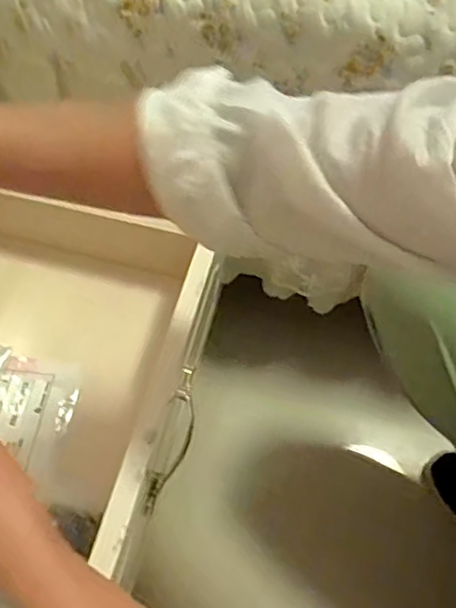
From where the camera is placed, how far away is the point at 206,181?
0.308 meters

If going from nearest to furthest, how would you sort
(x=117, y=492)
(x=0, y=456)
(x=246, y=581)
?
(x=0, y=456), (x=117, y=492), (x=246, y=581)

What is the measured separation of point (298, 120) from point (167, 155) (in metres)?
0.074

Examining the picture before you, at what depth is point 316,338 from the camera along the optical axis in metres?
0.755

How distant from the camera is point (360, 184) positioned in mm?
282

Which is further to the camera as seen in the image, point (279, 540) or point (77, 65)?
point (279, 540)

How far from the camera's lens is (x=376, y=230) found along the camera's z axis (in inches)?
11.64

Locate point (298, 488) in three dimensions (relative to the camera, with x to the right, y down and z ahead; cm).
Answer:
(8.3, 22.1, 71.7)

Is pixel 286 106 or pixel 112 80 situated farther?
pixel 112 80

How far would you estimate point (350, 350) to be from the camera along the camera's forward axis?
2.485ft

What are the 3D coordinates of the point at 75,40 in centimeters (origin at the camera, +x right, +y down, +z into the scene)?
(-15.0, -25.8, 52.7)

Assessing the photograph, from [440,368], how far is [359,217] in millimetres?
245

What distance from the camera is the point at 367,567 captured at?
2.219 ft

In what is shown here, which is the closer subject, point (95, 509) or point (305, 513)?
point (95, 509)

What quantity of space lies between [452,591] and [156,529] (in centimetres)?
32.8

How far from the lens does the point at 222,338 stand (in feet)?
2.543

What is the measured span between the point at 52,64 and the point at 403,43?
13.27 inches

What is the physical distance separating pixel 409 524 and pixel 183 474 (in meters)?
0.268

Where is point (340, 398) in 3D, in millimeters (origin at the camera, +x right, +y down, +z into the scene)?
(143, 119, 759)

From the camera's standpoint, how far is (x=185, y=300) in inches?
20.72

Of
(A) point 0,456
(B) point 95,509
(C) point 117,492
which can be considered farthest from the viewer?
(B) point 95,509

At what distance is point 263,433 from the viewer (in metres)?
0.735

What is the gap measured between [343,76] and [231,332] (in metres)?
0.367
